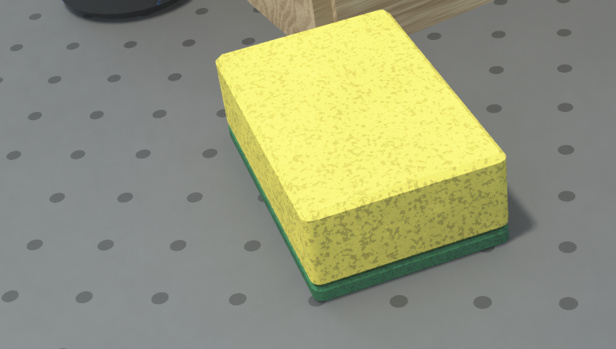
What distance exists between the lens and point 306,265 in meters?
0.39

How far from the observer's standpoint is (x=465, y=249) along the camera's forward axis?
404 mm

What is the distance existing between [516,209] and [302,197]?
0.08 m

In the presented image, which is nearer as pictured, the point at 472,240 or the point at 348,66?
the point at 472,240

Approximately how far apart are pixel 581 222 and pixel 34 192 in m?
0.20

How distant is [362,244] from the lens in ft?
1.28

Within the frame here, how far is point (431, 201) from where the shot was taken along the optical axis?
0.39m

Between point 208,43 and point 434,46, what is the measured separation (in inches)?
3.74

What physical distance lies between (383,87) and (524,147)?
5.9 centimetres

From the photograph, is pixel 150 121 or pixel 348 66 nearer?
pixel 348 66

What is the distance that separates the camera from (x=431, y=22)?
52.0 cm

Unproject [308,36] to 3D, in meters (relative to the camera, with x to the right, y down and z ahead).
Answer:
(0.000, -0.050, 0.457)

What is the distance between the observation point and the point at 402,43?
1.461 ft

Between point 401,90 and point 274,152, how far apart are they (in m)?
0.05

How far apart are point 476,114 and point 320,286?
109mm

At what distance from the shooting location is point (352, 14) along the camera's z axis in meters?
0.50

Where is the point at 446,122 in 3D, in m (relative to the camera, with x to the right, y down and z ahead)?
(0.044, -0.017, 0.405)

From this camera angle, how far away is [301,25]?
20.04 inches

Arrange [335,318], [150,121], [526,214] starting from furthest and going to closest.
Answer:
[150,121] > [526,214] > [335,318]

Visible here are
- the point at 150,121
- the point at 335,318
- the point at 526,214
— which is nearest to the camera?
the point at 335,318

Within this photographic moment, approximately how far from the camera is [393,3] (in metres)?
0.51

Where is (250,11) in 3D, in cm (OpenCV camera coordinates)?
(-2.5, -7.0, 54.8)
